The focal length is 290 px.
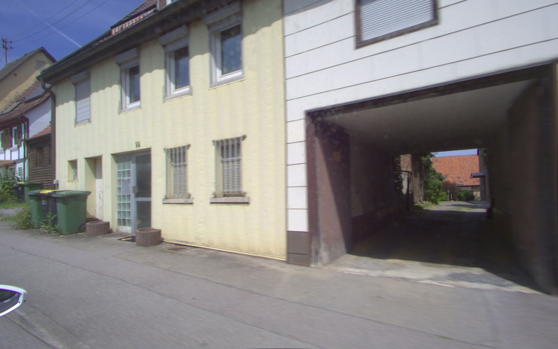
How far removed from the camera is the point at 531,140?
11.7ft

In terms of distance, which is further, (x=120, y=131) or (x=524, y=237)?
(x=120, y=131)

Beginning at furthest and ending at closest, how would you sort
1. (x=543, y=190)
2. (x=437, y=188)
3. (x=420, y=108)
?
(x=437, y=188), (x=420, y=108), (x=543, y=190)

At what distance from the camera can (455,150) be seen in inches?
387

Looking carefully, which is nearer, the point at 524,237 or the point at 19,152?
the point at 524,237

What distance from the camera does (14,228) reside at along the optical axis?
26.7 ft

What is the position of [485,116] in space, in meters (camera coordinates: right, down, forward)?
(3.65, -1.08, 5.05)

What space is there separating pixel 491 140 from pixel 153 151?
8.81 meters

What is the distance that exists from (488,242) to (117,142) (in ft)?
29.9

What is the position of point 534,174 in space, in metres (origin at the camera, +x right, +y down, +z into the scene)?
(3.12, -0.07, 3.50)

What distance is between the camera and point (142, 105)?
6867mm

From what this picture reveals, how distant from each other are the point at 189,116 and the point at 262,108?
1872 mm

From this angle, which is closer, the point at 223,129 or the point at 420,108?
the point at 420,108

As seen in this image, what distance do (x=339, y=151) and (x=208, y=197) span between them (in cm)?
270

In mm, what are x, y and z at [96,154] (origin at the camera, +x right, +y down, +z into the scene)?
(-5074, -664, 7910)

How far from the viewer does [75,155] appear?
8.49 meters

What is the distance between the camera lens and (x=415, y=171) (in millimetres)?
14489

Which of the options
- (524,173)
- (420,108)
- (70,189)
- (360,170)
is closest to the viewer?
(524,173)

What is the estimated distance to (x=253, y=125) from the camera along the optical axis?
5.18 metres

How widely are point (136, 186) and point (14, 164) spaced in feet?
52.9

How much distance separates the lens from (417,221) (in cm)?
1028

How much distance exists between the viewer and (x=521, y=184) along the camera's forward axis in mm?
3966

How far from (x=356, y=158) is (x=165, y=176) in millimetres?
4395
